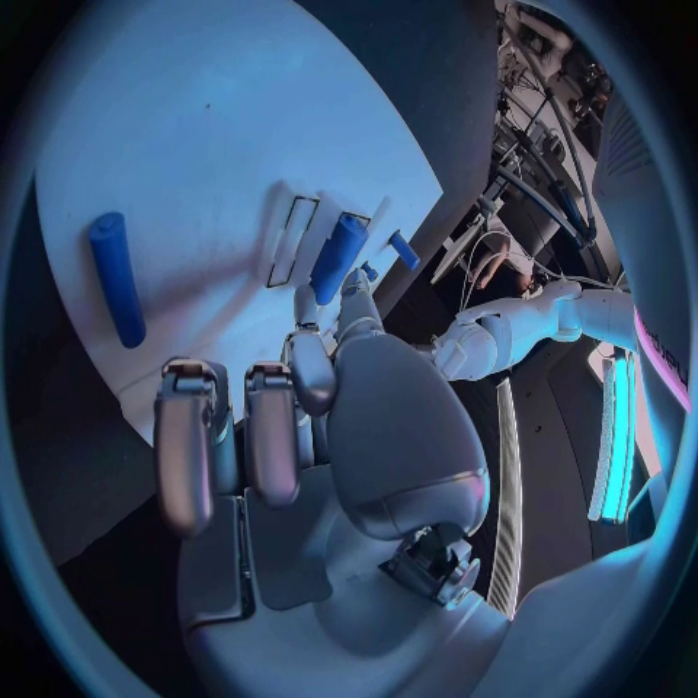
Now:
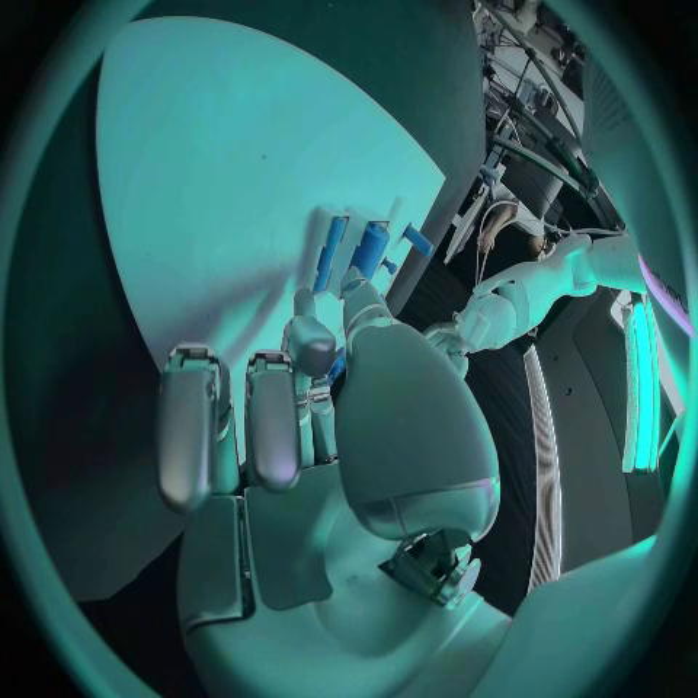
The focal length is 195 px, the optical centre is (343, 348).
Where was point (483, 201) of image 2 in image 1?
[477, 230]
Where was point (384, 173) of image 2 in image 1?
[373, 165]
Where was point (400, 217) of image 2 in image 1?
[387, 220]
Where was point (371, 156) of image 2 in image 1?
[358, 139]
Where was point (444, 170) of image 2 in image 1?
[443, 184]
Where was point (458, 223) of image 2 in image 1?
[449, 247]
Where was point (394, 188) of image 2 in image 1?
[383, 186]
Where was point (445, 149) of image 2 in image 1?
[447, 161]
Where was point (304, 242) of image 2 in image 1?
[262, 223]
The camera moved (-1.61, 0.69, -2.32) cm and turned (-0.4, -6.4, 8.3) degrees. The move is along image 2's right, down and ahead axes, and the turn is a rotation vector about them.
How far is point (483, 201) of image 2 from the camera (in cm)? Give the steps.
In image 1: (477, 230)
Lens distortion: too large to triangulate
Depth: about 116.0 cm
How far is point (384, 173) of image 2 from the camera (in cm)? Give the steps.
In image 1: (373, 165)
Lens distortion: too large to triangulate
Depth: about 14.2 cm
